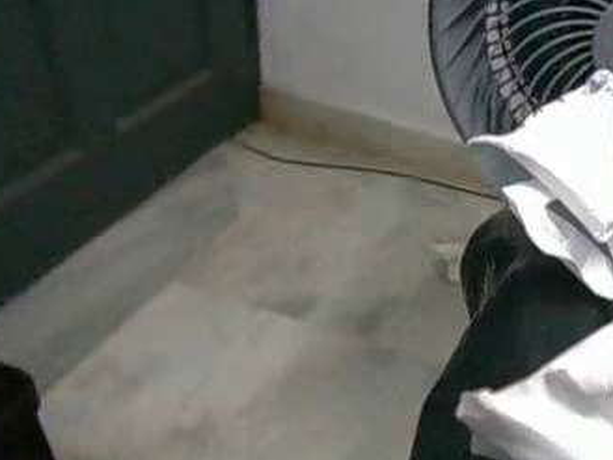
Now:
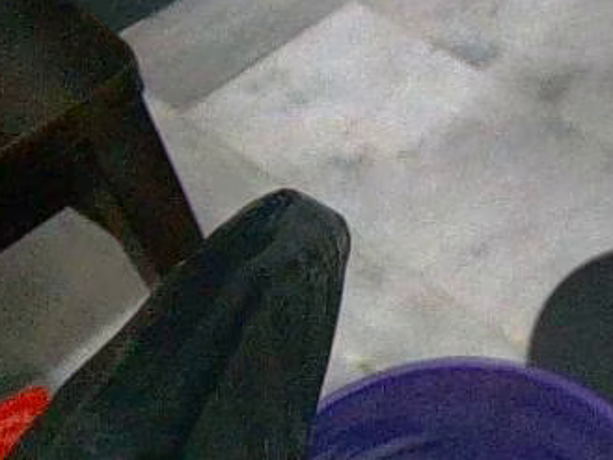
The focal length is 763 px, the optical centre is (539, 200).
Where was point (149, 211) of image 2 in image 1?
out of view
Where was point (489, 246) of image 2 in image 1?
out of view
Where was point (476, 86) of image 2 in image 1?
[299, 335]
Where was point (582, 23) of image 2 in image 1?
[383, 261]
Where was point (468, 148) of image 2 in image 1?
[302, 391]
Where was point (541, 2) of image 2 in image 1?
[344, 251]
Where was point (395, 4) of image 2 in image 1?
[212, 278]
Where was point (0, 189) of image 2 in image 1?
out of view
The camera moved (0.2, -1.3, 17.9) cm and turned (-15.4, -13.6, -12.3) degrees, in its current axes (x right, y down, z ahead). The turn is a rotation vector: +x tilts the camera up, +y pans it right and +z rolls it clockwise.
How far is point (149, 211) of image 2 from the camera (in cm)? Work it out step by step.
Same point in image 1: out of view, so can't triangulate
Estimated depth ≈ 45.9 cm
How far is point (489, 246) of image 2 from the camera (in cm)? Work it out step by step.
Same point in image 1: out of view, so can't triangulate
Estimated depth ≈ 83.8 cm
